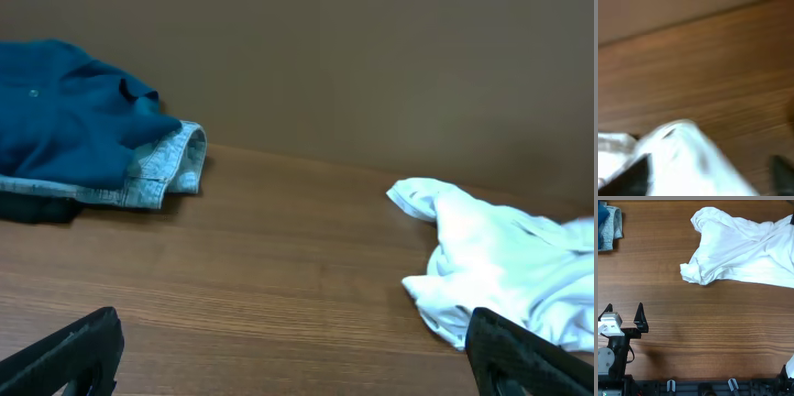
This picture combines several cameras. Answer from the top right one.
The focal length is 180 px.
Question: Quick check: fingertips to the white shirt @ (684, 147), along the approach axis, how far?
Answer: approx. 8.6cm

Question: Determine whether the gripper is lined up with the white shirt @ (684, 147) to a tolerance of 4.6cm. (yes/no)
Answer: no

